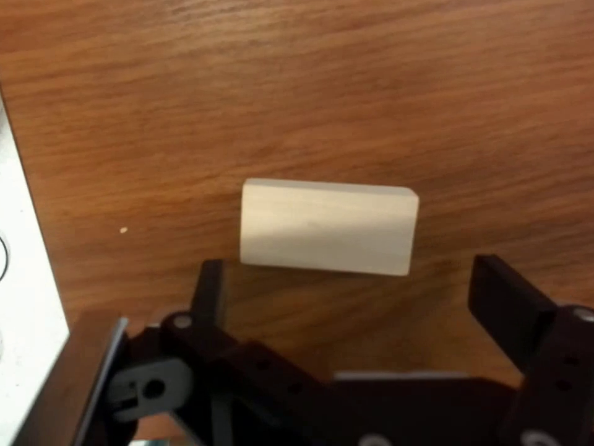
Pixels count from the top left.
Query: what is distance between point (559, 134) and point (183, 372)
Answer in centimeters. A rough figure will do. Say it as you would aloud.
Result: Fifteen centimetres.
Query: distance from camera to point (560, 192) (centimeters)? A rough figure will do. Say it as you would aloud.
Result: Seventeen centimetres.
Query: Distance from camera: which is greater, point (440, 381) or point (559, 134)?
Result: Point (559, 134).
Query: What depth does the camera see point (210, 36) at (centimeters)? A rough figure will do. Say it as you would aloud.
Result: Sixteen centimetres.
